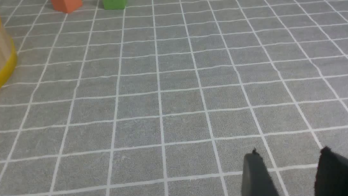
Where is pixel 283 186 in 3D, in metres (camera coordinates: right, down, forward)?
(0.091, 0.074, 0.240)

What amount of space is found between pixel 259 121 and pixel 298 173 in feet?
0.215

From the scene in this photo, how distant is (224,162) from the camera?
0.854 ft

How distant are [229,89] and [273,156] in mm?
100

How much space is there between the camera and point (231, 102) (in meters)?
0.320

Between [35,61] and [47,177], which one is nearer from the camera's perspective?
[47,177]

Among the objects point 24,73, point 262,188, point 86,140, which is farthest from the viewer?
point 24,73

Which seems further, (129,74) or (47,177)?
(129,74)

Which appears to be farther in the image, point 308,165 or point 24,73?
point 24,73

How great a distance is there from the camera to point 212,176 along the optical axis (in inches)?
9.86

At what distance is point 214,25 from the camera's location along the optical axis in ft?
1.482

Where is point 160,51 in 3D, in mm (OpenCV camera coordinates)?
(-19, -65, 407)

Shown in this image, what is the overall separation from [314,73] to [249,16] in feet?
0.535

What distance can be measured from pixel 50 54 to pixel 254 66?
27.9 centimetres

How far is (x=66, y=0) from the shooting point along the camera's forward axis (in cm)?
49.8

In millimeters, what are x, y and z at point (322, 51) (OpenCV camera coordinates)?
(195, -61, 383)

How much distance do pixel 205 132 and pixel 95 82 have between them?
0.511 feet

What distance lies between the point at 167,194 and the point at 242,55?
0.728 feet

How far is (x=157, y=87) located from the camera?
1.138 feet

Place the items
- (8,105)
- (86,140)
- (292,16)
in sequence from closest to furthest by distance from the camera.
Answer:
(86,140)
(8,105)
(292,16)

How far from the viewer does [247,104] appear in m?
0.316

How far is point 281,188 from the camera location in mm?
239

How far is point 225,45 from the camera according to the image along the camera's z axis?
1.336 feet
